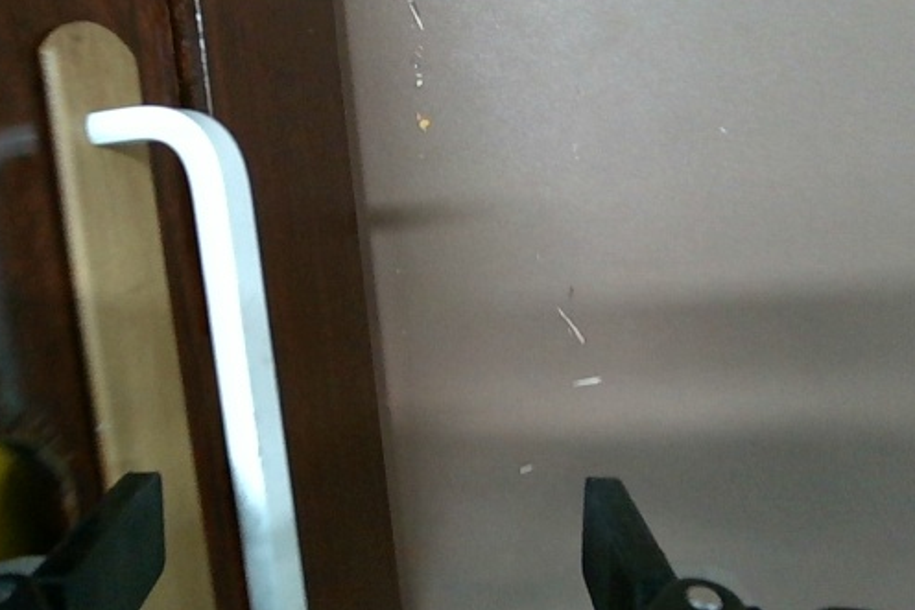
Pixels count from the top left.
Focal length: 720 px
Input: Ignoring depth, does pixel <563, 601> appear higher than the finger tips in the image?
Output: no
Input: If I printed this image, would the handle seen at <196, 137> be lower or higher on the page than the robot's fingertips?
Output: higher
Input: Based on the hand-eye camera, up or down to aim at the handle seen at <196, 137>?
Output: up
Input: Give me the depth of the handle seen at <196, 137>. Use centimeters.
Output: 15.2
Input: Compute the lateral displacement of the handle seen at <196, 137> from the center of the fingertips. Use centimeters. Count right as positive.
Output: -3.8
